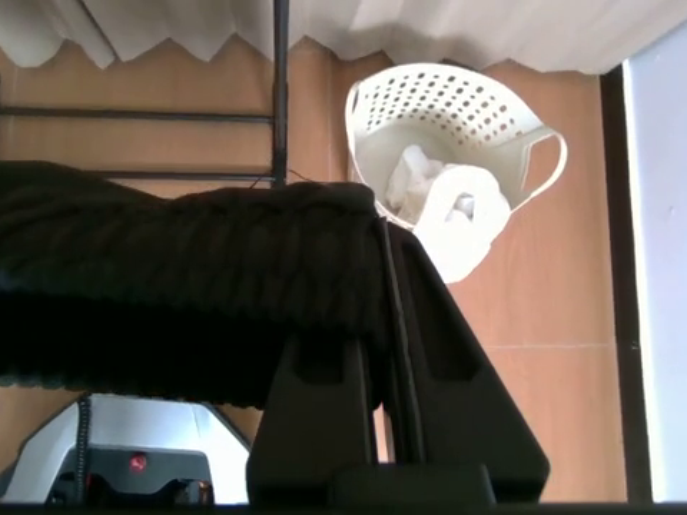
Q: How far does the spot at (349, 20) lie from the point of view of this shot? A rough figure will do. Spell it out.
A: One hundred eleven centimetres
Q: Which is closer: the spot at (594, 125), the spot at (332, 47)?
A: The spot at (332, 47)
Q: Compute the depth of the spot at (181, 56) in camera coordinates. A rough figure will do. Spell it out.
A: One hundred twenty-seven centimetres
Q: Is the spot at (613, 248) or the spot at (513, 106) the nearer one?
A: The spot at (513, 106)
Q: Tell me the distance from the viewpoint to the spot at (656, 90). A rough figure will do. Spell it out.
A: One hundred twenty-five centimetres
